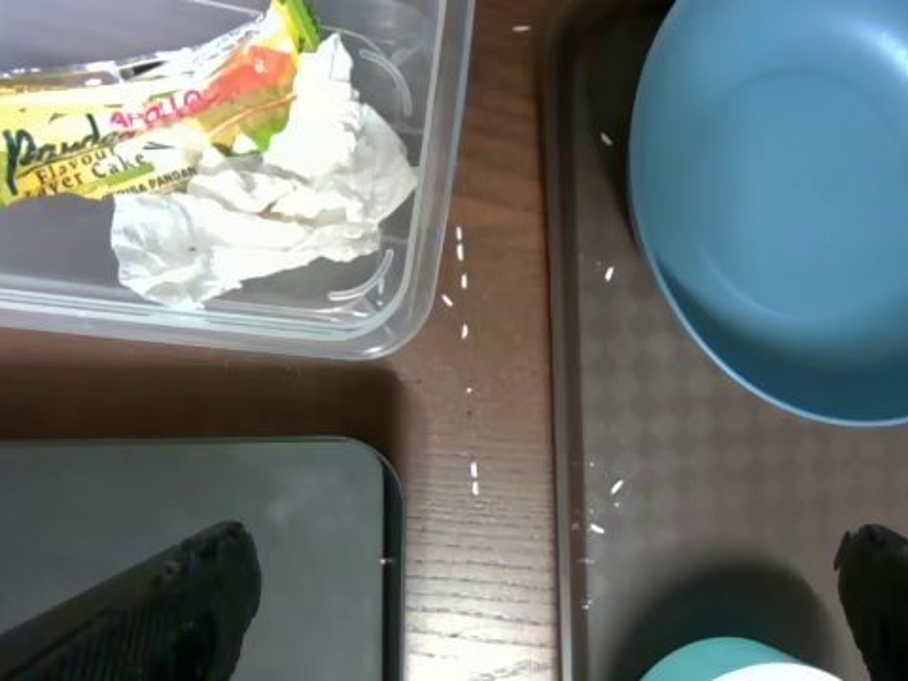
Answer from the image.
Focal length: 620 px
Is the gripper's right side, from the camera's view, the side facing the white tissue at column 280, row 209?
No
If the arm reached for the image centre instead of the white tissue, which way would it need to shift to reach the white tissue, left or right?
Left
